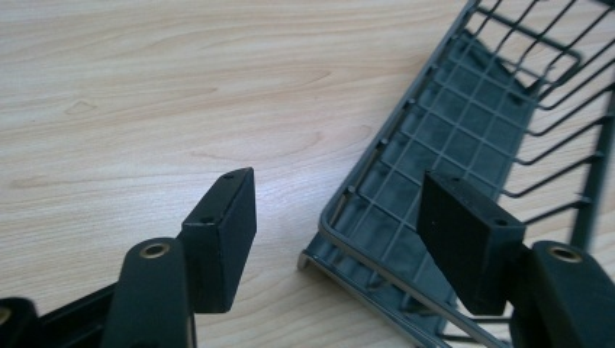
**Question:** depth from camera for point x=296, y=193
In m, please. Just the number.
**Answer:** 0.227

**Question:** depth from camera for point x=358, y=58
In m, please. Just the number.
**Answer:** 0.290

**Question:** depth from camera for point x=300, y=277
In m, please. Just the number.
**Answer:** 0.203

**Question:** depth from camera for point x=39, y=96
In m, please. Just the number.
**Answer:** 0.240

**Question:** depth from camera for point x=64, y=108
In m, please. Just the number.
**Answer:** 0.238

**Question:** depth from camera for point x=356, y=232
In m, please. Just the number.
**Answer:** 0.219

